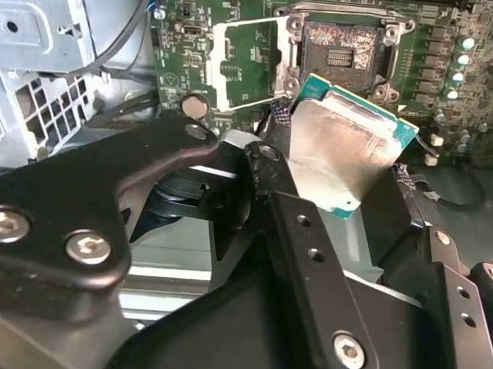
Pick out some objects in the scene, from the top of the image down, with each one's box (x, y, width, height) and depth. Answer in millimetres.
black cable: [101, 10, 56, 76]; 330 mm
black cable: [84, 90, 75, 39]; 345 mm
black cable: [411, 170, 75, 41]; 341 mm

